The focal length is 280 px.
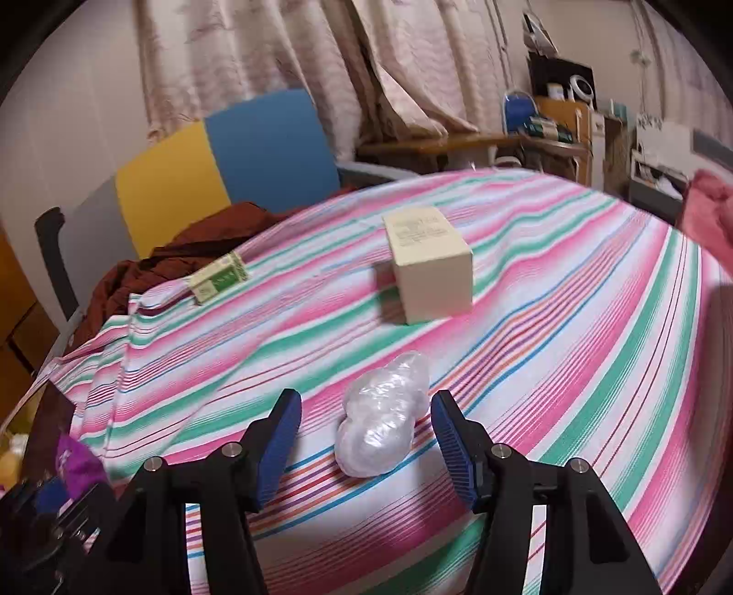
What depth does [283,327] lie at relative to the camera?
0.23 m

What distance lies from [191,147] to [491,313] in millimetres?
997

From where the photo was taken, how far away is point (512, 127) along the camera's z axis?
3.999 feet

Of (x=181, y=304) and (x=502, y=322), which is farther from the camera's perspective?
(x=181, y=304)

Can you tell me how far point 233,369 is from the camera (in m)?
0.21

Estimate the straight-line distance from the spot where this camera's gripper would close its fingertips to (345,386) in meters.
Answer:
0.04

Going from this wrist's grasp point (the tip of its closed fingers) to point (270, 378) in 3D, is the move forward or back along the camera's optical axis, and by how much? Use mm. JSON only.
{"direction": "forward", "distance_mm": 61}

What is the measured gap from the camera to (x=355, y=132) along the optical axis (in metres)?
0.97

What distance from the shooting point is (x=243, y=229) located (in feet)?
1.55

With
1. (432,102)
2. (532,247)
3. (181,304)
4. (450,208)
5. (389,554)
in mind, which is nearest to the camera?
(389,554)

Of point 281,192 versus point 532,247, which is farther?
point 281,192

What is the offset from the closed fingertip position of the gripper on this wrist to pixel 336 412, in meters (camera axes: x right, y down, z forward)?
(-0.017, 0.017, 0.029)

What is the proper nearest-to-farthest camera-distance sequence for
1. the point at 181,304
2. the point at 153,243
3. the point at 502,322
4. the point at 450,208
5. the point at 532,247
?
the point at 502,322, the point at 532,247, the point at 181,304, the point at 450,208, the point at 153,243

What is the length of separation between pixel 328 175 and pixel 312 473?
0.94m

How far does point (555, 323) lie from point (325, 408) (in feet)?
0.54

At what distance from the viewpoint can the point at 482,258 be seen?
24.7 centimetres

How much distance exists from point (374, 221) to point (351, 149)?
86.8 centimetres

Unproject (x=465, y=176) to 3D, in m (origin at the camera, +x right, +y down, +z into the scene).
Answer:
(0.186, -0.265, 0.449)

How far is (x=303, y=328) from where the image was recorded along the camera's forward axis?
225 mm

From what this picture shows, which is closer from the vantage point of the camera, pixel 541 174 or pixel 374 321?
pixel 374 321

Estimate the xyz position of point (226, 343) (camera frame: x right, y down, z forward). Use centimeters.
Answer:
(-12.5, 2.1, 23.3)

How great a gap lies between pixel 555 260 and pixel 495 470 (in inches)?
9.26

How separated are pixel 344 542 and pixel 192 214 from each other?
0.96 m

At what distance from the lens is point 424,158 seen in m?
0.77

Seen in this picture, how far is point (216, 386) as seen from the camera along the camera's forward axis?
7.65 inches

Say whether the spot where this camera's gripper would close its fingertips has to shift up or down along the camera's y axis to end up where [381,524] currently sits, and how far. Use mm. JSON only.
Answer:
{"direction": "down", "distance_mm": 54}

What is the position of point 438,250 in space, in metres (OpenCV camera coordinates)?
(0.047, -0.045, 0.174)
